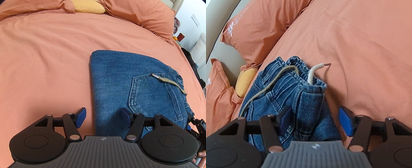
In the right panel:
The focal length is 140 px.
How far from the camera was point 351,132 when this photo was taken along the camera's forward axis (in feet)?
0.287

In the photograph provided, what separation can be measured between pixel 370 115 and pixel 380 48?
0.234ft

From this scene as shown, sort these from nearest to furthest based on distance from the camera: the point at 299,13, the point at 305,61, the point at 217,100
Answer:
the point at 305,61 < the point at 299,13 < the point at 217,100

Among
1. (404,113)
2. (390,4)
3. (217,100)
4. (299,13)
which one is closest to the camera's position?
(404,113)

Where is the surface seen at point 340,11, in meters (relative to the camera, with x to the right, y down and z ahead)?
(0.064, -0.148, 0.246)

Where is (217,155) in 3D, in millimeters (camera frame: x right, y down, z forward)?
(-43, 34, 46)

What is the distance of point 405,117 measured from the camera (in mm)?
80

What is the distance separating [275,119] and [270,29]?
60.4 centimetres

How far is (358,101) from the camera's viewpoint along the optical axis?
122 mm

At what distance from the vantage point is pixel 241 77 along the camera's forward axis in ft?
2.395

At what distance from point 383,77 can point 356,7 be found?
160 millimetres

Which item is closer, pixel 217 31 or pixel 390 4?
pixel 390 4

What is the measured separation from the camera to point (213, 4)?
2.226ft

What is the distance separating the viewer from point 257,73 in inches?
25.44

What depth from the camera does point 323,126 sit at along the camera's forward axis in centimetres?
11.9

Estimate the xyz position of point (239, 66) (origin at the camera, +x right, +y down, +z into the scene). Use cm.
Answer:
(-49.3, -11.8, 85.8)

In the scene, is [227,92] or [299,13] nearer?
[299,13]

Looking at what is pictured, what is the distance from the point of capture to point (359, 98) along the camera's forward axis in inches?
4.82

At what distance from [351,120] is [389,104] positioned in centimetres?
3.7

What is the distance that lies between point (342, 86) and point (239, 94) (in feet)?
2.272

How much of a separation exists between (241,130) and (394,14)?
0.631ft

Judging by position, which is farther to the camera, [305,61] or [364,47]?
[305,61]

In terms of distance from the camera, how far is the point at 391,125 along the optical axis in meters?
0.072
